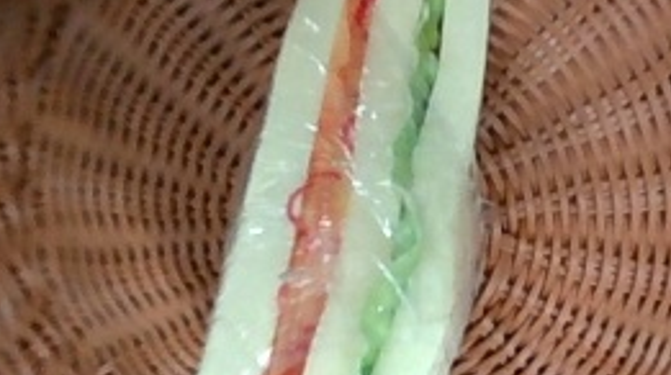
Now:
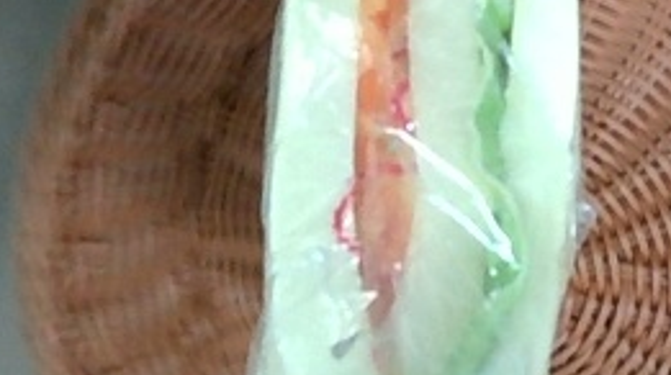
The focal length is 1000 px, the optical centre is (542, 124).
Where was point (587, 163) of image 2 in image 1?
[490, 119]
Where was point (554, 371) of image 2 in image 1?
hidden
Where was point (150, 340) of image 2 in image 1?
out of view
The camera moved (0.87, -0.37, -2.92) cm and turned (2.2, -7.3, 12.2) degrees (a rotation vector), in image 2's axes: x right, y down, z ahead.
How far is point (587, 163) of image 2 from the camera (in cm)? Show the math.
In image 1: (490, 119)
Lens distortion: small
Without the rotation = (490, 119) rotated by (-2.2, 7.3, -12.2) degrees = (621, 155)
Parallax in x = 621 - 587 = 34 px
Pixels from centre = 621 - 542 = 79 px
Depth = (focal length * move right - pixels from centre * move ahead) / parallax = (1000 * 0.87 - 79 * (-2.92)) / 34 = (870 - (-230.68)) / 34 = 1100.68 / 34 = 32.4 cm
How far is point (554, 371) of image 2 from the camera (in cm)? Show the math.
In image 1: hidden, so can't triangulate
Estimated depth: about 33.2 cm
